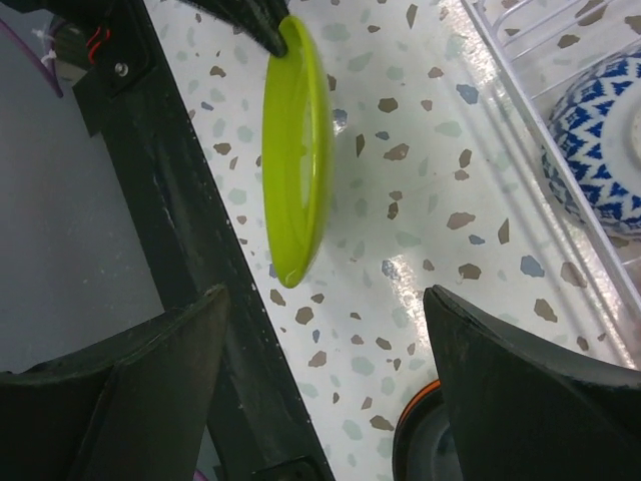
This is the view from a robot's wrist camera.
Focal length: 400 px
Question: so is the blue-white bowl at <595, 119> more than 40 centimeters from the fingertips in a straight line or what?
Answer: no

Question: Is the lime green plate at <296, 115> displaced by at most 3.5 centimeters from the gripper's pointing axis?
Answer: yes

